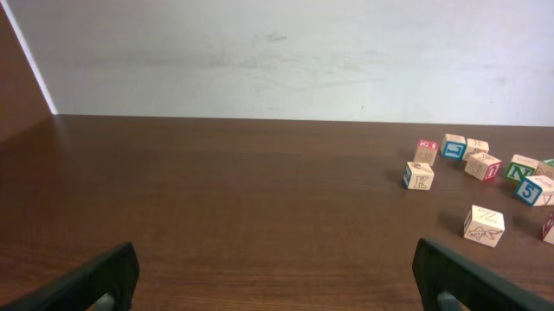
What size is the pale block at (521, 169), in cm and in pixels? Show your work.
True size ≈ 3.8 cm
Opposite edges: (518, 180), (525, 156)
Apparent size = √((525 - 518)² + (180 - 156)²) = 25 px
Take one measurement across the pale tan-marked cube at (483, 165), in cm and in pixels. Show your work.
True size ≈ 4.0 cm
Opposite edges: (477, 178), (488, 155)
Apparent size = √((488 - 477)² + (178 - 155)²) = 25 px
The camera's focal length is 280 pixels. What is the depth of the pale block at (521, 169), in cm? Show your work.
Distance = focal length × true size / apparent size = 280 × 3.8 / 25 = 42.6 cm
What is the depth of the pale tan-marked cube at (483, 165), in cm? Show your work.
Distance = focal length × true size / apparent size = 280 × 4.0 / 25 = 44.8 cm
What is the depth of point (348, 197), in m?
0.39
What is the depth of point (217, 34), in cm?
54.7
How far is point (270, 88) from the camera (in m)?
0.60
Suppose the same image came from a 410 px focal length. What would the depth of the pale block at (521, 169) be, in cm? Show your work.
Distance = focal length × true size / apparent size = 410 × 3.8 / 25 = 62.3 cm
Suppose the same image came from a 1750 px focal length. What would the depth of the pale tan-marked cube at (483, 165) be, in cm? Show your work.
Distance = focal length × true size / apparent size = 1750 × 4.0 / 25 = 280.0 cm
